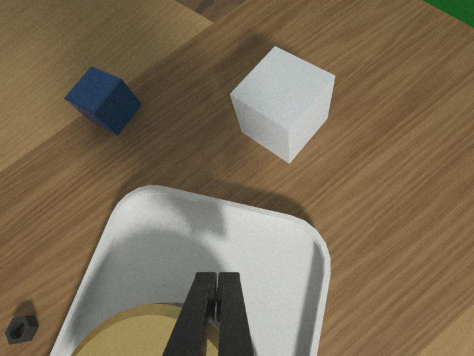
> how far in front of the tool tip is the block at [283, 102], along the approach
approx. 3.6 cm
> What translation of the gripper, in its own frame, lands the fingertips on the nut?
11.3 cm left; 4.5 cm down; 2.7 cm forward
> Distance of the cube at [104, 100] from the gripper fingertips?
approx. 12.9 cm
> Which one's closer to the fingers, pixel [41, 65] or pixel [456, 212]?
pixel [456, 212]
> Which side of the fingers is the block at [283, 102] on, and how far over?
3.1 cm right
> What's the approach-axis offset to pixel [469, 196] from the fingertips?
approx. 2.7 cm
